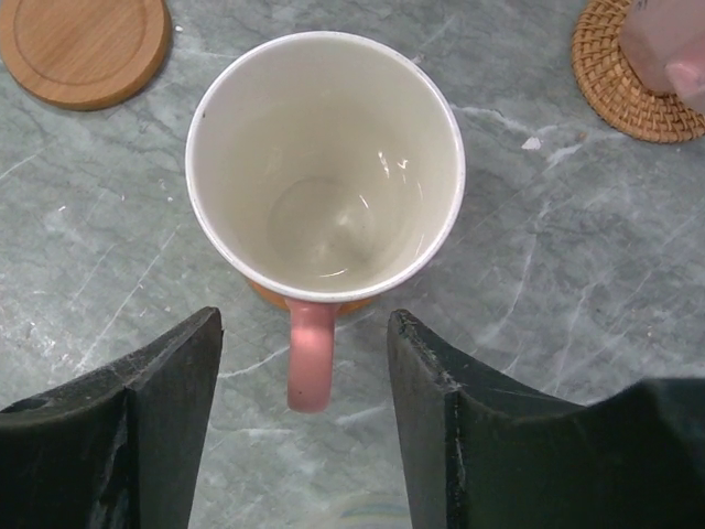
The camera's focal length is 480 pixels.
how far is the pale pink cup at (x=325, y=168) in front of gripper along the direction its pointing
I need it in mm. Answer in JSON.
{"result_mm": 93}
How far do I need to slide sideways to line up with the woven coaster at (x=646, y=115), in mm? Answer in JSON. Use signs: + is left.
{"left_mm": -179}
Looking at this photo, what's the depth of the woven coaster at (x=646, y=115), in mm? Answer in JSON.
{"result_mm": 254}
